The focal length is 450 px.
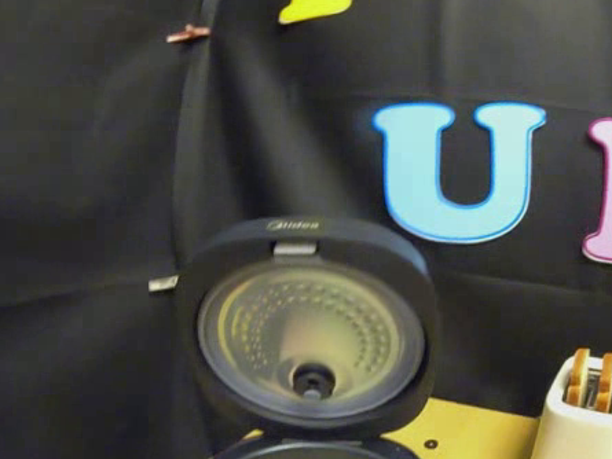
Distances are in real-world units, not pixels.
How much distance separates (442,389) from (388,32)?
2.807ft

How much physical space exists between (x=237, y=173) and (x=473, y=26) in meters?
0.640

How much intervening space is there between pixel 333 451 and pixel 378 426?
0.055 meters

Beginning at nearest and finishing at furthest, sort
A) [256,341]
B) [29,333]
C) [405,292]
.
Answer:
[405,292] → [256,341] → [29,333]

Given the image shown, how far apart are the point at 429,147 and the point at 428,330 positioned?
55.9cm

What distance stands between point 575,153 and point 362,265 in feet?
1.870

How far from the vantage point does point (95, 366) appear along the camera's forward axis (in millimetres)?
834

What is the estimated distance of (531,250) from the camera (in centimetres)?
69.2

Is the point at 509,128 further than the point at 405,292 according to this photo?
Yes

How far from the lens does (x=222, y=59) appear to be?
1.079 meters

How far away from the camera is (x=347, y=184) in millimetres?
893

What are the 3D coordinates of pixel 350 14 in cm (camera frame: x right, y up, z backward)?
(6.9, 57.5, -90.3)

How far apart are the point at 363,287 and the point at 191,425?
900 mm

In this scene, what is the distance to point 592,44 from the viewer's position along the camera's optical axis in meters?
0.626

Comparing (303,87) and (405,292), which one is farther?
(303,87)

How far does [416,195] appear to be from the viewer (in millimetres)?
813

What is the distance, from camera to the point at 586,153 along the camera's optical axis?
0.641m

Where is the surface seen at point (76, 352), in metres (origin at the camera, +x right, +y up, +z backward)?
(-0.499, -0.256, -0.807)

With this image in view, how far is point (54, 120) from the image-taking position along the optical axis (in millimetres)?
809

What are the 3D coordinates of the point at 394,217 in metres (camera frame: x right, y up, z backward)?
(0.167, 0.028, -0.837)

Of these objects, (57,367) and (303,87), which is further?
(303,87)

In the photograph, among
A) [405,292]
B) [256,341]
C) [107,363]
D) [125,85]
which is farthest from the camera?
[125,85]

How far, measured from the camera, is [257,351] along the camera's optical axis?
39.2 cm
